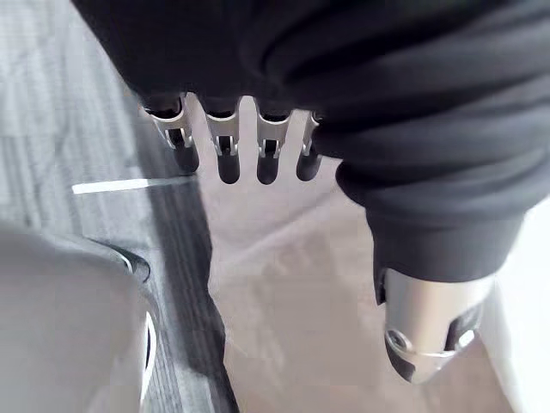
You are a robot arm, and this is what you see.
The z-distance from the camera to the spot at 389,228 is 6.4 centimetres.
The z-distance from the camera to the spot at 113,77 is 59.8 centimetres.
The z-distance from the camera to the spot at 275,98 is 6.9 centimetres.
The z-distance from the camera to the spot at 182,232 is 58.5 centimetres.
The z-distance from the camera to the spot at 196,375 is 53.1 centimetres.
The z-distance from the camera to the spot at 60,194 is 51.6 centimetres.
